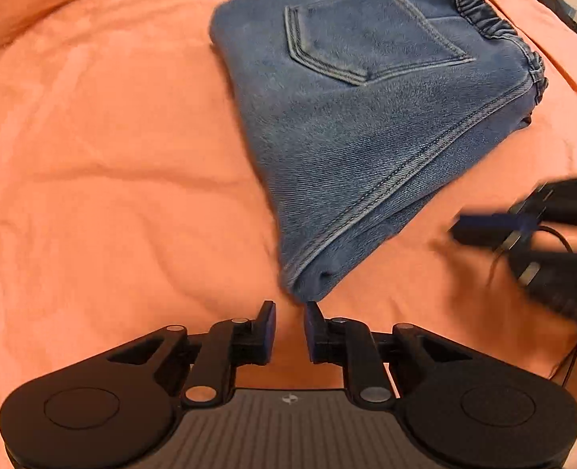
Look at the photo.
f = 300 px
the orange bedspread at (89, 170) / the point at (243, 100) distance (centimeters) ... 13.9
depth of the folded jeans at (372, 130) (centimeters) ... 16.1
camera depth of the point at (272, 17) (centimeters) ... 19.6
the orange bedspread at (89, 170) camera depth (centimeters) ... 20.0
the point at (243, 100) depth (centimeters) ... 18.8
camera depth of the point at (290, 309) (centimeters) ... 16.3
